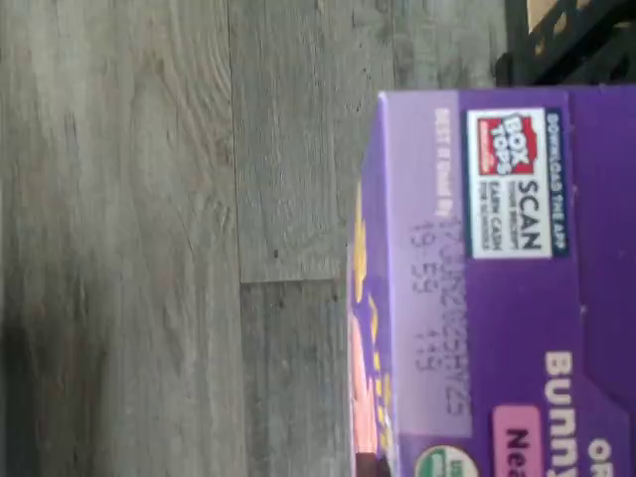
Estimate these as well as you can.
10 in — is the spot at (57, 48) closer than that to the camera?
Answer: No
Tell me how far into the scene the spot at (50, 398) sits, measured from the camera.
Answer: Approximately 49.5 cm
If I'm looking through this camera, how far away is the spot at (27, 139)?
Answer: Approximately 50.9 cm
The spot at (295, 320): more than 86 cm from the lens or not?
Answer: No
